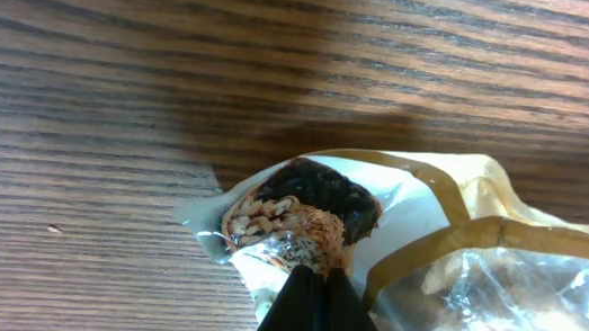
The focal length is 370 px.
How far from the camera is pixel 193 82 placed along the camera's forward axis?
0.238 ft

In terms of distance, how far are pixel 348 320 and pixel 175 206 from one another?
5.0 cm

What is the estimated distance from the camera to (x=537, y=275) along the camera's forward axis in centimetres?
9.9

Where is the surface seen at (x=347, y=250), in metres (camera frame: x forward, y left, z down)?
(0.089, -0.013, 0.021)

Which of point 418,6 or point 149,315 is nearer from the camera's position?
point 418,6

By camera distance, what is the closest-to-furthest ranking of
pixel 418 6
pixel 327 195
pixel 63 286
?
pixel 418 6 → pixel 327 195 → pixel 63 286

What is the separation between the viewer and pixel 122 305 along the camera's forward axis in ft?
0.37

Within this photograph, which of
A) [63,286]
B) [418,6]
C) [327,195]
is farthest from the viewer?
[63,286]

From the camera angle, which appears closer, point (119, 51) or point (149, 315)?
point (119, 51)

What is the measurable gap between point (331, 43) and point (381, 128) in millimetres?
22

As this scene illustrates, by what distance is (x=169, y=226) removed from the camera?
0.10 meters

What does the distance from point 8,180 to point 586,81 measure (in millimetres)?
128

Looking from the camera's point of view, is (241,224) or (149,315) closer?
(241,224)

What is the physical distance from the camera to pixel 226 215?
0.291 feet

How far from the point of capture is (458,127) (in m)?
0.08

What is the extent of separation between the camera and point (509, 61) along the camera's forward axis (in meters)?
0.07

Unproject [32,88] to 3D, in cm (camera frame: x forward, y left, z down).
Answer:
(7.4, 5.1, -1.5)

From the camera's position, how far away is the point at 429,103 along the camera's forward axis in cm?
7.4

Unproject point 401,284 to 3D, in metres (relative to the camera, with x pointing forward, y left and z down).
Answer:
(0.097, -0.029, 0.032)

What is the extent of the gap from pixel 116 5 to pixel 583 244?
125 mm

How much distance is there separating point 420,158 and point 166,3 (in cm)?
6.0

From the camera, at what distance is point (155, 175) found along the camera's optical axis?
8.6cm

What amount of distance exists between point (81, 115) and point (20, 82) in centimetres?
1.2
